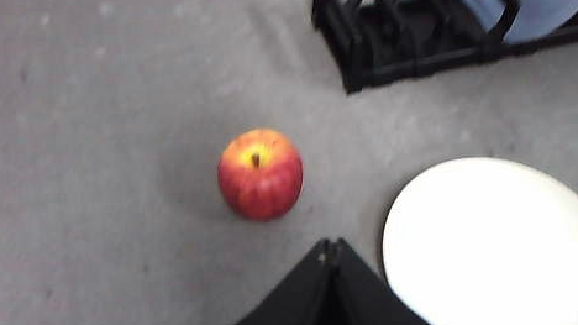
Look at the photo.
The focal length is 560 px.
After the wrist spins the camera 360 degrees about its viewing axis, where does the plate near (506, 261) appear, right or left?
Answer:
Right.
Would lifting the rack near (409, 46) straight up in the picture leave it on the left side of the image?
Answer:
No.
